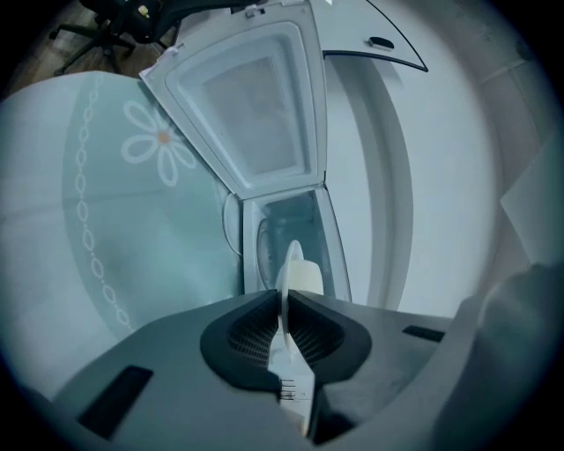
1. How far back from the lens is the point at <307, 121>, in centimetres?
I'd estimate 19.5 centimetres.
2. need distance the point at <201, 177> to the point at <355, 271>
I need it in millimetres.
They're about 940 millimetres apart.
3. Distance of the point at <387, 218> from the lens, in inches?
Estimated at 27.0 inches.
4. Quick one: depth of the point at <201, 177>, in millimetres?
The camera is 242 millimetres from the point at <201, 177>.
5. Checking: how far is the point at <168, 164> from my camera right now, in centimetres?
I'd estimate 16.3 centimetres.
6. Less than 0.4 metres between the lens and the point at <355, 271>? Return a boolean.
false
